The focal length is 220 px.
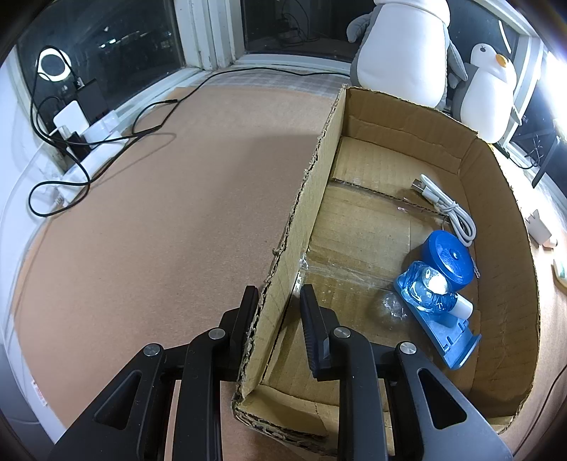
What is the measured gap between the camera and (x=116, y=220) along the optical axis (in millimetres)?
171

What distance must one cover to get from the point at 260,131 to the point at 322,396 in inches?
10.01

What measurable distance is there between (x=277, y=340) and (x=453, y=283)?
0.396 ft

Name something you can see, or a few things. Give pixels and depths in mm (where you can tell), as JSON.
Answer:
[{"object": "blue holder", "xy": [446, 337], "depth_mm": 97}, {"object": "blue round lid", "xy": [449, 259], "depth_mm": 118}, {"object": "blue transparent bottle", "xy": [428, 289]}, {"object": "cardboard box", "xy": [311, 184]}, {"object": "white USB cable", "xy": [446, 205]}]

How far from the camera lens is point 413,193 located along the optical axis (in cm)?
17.2

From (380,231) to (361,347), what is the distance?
107mm

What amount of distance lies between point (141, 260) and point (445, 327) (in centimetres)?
22.7

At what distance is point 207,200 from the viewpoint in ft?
0.583

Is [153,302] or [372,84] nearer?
[153,302]

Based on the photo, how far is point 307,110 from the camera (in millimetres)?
257

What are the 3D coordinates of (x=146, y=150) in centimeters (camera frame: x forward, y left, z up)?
(22.9, 17.4, 11.2)

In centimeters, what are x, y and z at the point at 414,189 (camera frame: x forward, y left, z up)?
(17.2, -12.6, 4.3)

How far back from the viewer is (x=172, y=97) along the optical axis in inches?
12.47

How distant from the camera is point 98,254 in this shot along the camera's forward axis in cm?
15.2

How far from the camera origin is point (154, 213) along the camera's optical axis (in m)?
0.173

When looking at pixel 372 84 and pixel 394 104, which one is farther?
pixel 372 84

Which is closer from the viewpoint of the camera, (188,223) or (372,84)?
(188,223)

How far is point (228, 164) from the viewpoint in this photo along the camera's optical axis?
0.201 m
